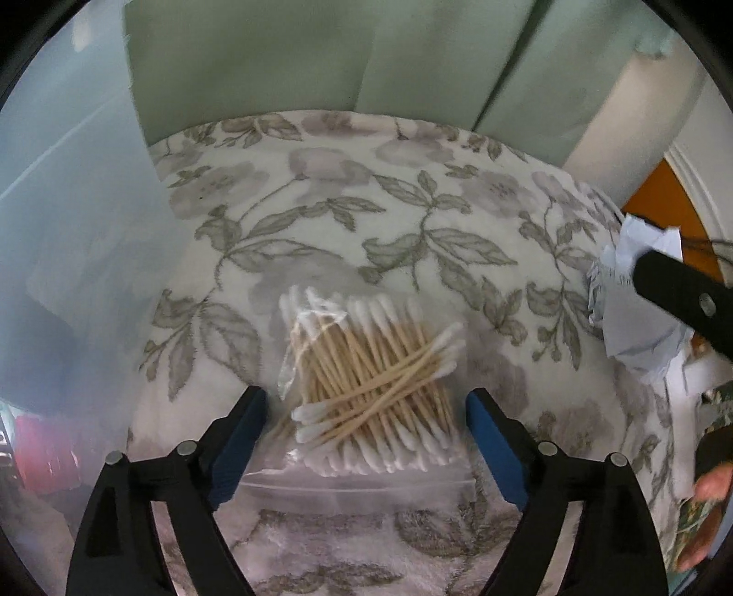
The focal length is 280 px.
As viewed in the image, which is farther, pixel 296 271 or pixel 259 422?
pixel 296 271

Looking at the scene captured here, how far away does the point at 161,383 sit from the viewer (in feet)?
0.355

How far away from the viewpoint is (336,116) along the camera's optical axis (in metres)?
0.198

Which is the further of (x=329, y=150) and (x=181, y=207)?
(x=329, y=150)

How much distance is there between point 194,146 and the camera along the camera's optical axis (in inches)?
7.58

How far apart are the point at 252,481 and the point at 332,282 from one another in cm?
10.1

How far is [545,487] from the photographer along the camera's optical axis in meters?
0.051

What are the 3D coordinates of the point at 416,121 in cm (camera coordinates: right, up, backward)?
(4.7, 17.3, -20.3)

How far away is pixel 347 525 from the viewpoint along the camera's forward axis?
3.57 inches

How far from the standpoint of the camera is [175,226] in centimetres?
14.7

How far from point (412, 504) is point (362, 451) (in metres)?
0.038

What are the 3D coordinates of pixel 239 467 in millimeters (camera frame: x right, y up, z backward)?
(-42, -51, -78)

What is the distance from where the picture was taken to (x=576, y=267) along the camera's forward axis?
0.164m

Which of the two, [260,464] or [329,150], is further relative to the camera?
[329,150]

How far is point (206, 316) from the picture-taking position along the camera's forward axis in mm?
125

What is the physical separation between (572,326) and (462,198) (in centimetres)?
11.5

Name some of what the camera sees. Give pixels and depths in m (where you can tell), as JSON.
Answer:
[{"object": "translucent plastic container", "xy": [69, 229]}, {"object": "floral blanket", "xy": [367, 220], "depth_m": 0.160}]

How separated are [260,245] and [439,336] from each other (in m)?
0.107
